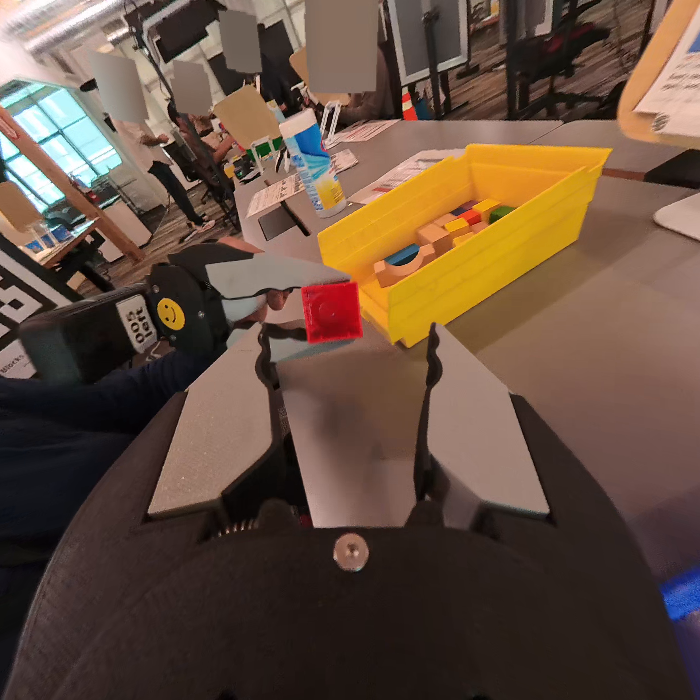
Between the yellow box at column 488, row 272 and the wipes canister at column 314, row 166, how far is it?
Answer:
approx. 53.8 cm
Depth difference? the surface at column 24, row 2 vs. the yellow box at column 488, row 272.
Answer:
approx. 339.5 cm
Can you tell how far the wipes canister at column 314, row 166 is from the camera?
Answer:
approx. 68.1 cm
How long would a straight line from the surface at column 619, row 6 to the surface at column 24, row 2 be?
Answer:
approx. 732.3 cm
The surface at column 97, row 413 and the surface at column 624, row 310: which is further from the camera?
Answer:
the surface at column 97, row 413
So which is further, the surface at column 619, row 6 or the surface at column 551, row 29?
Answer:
the surface at column 619, row 6
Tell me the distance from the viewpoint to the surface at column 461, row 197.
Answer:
approx. 48.9 cm
